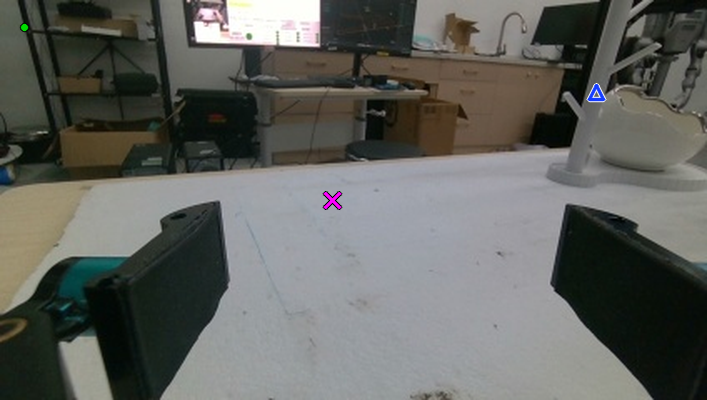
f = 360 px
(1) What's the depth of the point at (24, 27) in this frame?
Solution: About 245.1 cm
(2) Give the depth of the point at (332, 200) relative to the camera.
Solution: About 38.1 cm
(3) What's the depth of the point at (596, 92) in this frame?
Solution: About 43.2 cm
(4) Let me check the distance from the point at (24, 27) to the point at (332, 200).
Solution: About 325.5 cm
